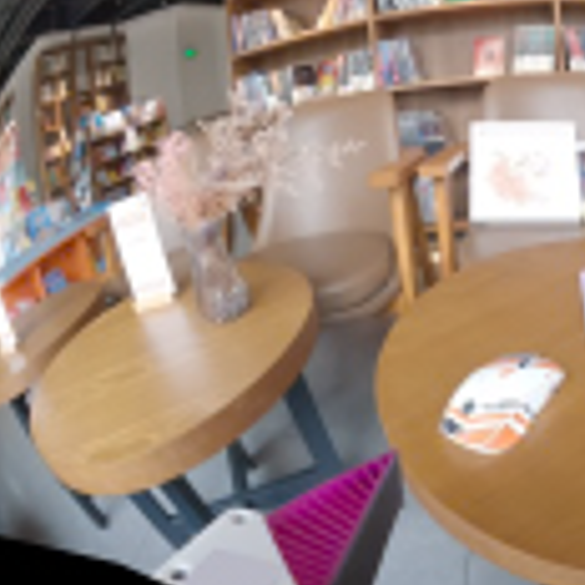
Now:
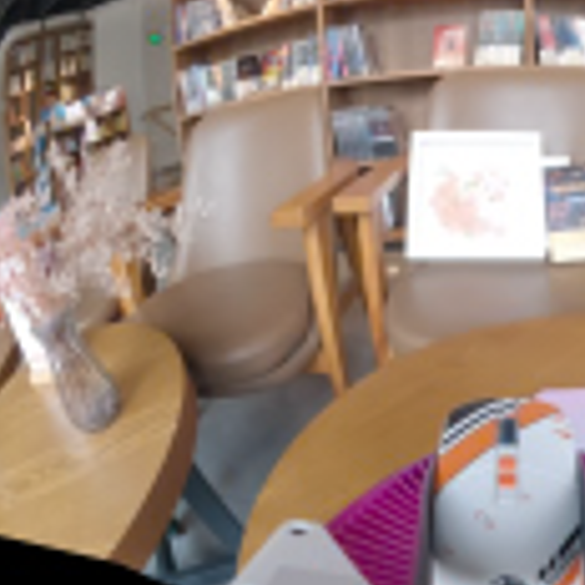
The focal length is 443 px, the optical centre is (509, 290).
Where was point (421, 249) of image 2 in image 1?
[482, 213]
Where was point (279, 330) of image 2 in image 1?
[369, 271]
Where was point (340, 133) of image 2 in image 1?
[400, 131]
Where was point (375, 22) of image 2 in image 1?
[420, 36]
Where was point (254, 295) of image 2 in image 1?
[341, 251]
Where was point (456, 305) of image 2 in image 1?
[513, 249]
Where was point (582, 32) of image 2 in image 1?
out of view
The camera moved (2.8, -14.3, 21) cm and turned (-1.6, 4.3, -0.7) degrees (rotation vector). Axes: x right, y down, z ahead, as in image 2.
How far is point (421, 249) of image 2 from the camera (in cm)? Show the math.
Match in image 1: (482, 213)
Lens distortion: small
With the camera's turn undone = (482, 213) rotated by (1.6, -4.3, 0.7) degrees = (449, 199)
Parallax in y = 199 - 249 = -50 px
Pixels from centre = 199 - 290 = -91 px
Depth = (focal length * move down - pixels from centre * move ahead) / parallax = (443 * (-14.3) - (-91) * 21) / (-50) = (-6334.9 - (-1911)) / (-50) = -4423.9 / (-50) = 88.5 cm
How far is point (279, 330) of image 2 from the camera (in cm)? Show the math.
Match in image 1: (369, 271)
Lens distortion: too large to triangulate
Depth ~ 70.6 cm
